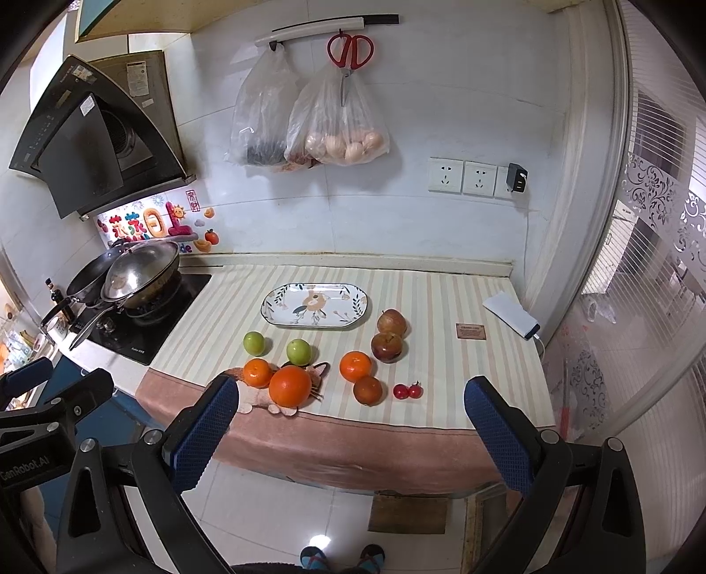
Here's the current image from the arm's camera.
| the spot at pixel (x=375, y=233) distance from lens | 0.754 m |
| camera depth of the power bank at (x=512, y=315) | 0.622 m |
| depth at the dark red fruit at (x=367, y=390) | 0.479 m |
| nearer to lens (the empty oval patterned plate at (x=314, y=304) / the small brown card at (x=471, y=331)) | The small brown card |
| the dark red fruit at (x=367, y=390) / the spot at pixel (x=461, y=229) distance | 0.497 m |
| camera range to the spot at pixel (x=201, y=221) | 0.811 m |
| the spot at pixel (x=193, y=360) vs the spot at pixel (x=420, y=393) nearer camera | The spot at pixel (x=420, y=393) |
